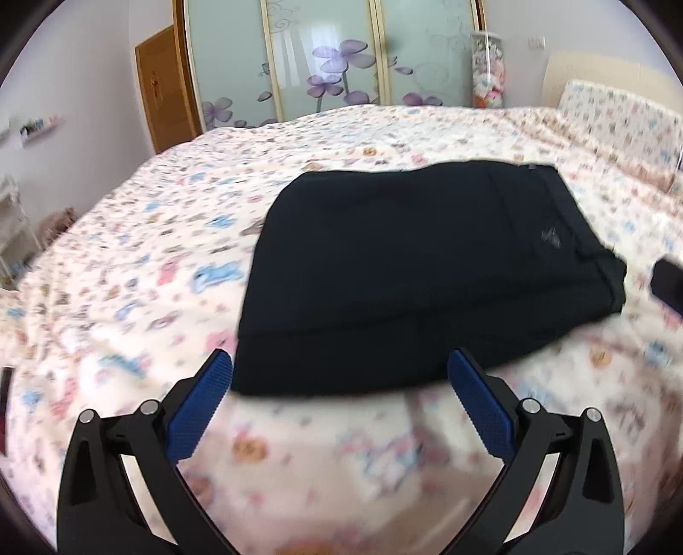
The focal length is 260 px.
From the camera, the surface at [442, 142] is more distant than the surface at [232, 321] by 0.343m.
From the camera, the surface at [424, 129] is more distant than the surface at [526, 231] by 0.481m.
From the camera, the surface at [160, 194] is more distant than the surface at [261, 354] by 0.328m.
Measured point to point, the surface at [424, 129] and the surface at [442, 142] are 0.173m apart.
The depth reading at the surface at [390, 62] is 1.479m.
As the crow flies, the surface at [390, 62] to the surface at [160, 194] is 1.956m.
